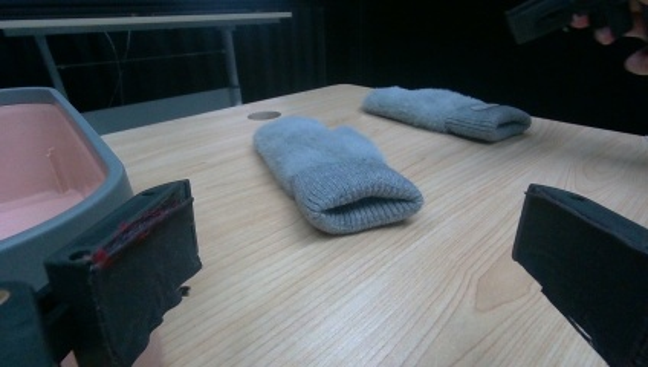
Operator: How long is the fuzzy grey garment at x=437, y=110 in actual size?
Robot: 0.202 m
Operator: distance from camera to the fuzzy grey garment at x=437, y=110?
Robot: 0.398 m
